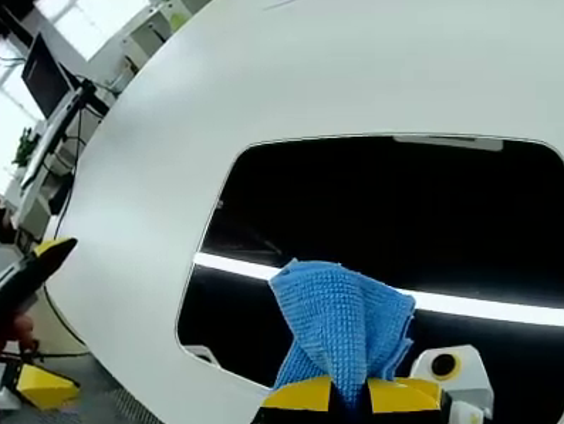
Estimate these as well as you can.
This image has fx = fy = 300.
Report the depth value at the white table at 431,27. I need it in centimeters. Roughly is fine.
Its depth is about 23 centimeters.
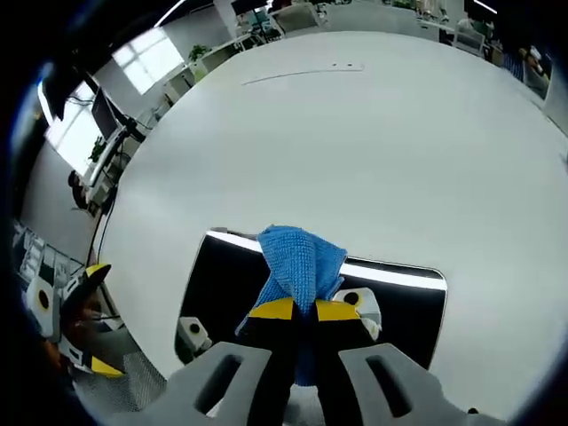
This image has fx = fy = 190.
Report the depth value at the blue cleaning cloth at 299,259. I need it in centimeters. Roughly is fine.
Its depth is about 10 centimeters.
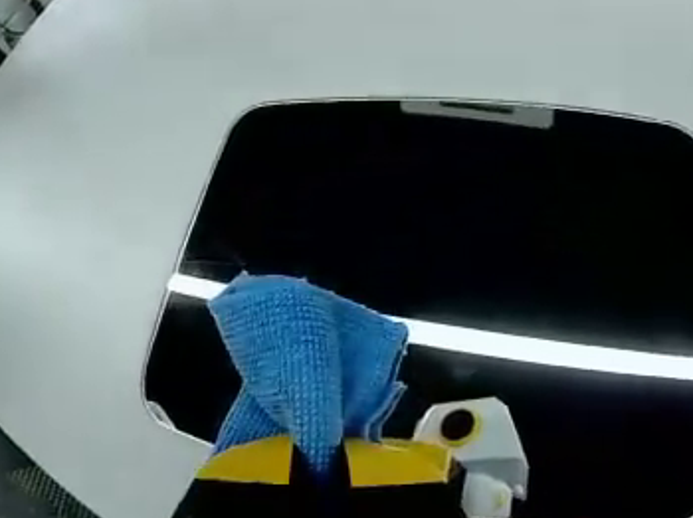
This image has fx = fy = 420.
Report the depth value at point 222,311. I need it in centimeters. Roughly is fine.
Its depth is about 12 centimeters.
